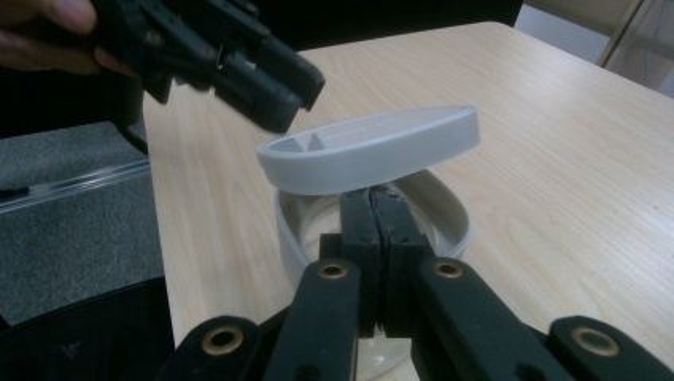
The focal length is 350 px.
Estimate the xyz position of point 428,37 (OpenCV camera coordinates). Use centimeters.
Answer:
(14.5, -24.2, 54.3)

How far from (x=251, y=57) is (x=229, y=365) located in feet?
0.599

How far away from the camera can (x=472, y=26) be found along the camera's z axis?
1.901ft

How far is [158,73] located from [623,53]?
187.6 cm

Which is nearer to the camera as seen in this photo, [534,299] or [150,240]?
[534,299]

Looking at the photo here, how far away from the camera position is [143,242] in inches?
41.94

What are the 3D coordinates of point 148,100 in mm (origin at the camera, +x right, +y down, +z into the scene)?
(-217, -104, 398)

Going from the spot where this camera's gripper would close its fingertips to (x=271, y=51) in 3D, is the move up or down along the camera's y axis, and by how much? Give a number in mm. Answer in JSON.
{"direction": "up", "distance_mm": 82}

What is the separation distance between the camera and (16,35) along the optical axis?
0.186 m

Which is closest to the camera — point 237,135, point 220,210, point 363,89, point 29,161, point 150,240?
point 220,210

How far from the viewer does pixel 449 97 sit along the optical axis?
16.28 inches

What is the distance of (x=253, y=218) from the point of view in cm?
27.6

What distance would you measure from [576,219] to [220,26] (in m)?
0.299

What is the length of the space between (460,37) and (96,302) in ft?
2.047

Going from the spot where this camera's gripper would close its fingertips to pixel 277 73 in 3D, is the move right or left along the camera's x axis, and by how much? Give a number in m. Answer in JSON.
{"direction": "left", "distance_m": 0.042}

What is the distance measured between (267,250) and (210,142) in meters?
0.149

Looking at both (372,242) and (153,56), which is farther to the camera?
(153,56)

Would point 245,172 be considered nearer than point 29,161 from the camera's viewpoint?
Yes

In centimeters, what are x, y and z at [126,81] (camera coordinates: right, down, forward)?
(-13.1, -6.8, 21.4)

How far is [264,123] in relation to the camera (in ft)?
0.562

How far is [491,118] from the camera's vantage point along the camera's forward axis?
38.4 cm

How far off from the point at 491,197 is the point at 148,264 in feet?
3.322

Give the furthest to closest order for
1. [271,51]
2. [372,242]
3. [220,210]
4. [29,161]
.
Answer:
[29,161], [220,210], [271,51], [372,242]

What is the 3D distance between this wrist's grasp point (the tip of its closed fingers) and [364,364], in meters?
0.125

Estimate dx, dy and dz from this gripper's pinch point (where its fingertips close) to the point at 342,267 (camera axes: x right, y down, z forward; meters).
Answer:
(-0.008, 0.009, -0.041)

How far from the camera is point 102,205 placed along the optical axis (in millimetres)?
1172

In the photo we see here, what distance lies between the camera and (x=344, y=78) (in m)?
0.442
